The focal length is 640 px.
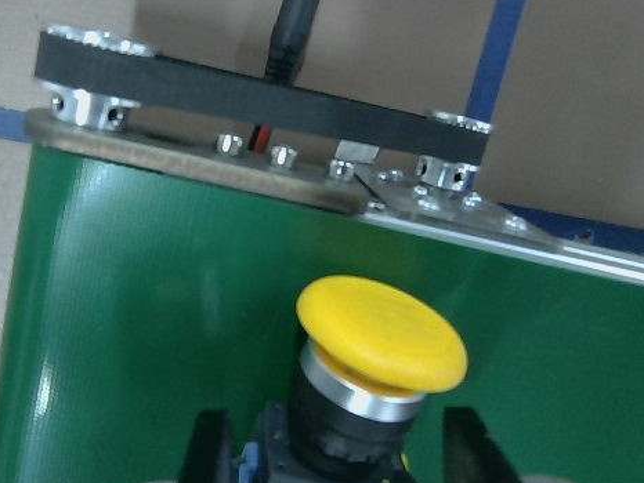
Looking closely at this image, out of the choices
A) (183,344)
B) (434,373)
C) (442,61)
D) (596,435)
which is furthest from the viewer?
(442,61)

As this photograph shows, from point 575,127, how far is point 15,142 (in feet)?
0.636

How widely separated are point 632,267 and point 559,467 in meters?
0.060

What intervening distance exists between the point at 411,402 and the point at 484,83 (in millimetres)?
126

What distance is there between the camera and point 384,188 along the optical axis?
6.88 inches

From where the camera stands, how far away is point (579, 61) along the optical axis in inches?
8.90

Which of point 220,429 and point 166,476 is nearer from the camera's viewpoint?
point 220,429

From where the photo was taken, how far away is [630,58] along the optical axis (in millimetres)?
229

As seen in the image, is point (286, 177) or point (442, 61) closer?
point (286, 177)

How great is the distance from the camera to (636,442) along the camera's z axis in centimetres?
18.7

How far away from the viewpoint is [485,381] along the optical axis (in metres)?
0.174

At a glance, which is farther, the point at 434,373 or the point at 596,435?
the point at 596,435

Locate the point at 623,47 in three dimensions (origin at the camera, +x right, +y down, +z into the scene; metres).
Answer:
(0.105, -0.068, 0.227)

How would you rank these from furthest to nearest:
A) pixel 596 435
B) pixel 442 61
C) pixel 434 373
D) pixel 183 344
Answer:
pixel 442 61
pixel 596 435
pixel 183 344
pixel 434 373

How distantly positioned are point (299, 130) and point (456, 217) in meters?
0.048

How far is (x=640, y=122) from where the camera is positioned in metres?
0.237

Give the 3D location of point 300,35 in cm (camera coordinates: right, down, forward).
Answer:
(-0.7, -6.6, 20.2)

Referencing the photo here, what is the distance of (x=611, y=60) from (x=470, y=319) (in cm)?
12.1

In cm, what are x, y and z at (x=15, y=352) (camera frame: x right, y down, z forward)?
(-7.4, 2.7, 15.3)

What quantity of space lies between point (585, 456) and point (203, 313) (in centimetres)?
11.5

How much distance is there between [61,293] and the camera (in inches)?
5.84

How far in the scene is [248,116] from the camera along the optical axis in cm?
15.3

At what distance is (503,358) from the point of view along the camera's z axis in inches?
6.79
